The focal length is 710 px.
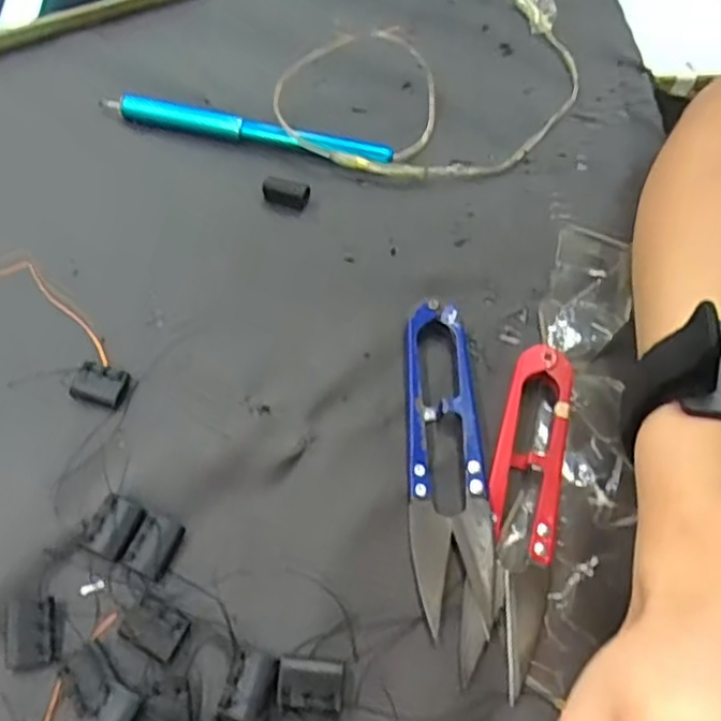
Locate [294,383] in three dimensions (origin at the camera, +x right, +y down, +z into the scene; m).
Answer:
(-0.025, 0.009, 0.271)

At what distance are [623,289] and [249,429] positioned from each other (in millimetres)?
163

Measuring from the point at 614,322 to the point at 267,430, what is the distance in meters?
0.146

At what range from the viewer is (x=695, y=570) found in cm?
17.9

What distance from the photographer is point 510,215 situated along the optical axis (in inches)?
12.34

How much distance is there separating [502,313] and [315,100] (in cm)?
14.8

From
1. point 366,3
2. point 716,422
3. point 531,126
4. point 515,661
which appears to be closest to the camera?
point 716,422

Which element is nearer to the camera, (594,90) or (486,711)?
(486,711)

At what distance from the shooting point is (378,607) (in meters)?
0.237

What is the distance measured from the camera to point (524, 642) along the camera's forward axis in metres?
0.235

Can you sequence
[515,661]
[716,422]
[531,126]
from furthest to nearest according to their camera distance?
[531,126] > [515,661] > [716,422]

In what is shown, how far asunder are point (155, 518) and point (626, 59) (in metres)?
0.316

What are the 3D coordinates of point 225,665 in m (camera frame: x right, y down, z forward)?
(-0.042, 0.095, 0.228)

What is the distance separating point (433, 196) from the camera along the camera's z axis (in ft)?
1.029

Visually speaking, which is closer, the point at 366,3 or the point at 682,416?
the point at 682,416

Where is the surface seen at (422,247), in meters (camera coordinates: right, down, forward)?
(0.026, -0.048, 0.301)

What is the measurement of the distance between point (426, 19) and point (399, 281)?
172mm

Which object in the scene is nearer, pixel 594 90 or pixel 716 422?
pixel 716 422

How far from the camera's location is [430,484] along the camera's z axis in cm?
25.3

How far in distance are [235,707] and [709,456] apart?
153mm

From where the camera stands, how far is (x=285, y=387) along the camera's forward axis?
0.887ft

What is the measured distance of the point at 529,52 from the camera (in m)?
0.368

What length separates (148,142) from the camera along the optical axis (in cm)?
33.0
